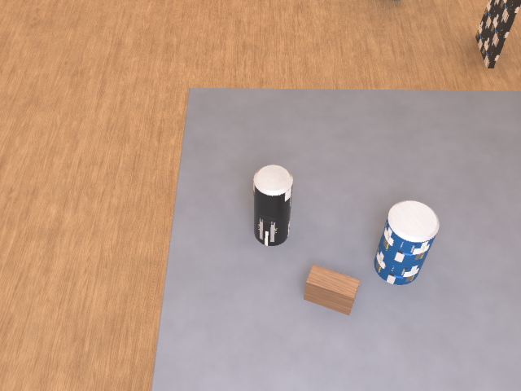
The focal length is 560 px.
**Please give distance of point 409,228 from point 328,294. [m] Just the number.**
0.14

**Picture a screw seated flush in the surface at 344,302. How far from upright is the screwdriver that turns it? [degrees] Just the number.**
90

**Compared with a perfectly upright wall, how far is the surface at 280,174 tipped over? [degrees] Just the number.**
90

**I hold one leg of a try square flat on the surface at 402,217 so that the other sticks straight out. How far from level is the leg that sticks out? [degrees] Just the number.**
90

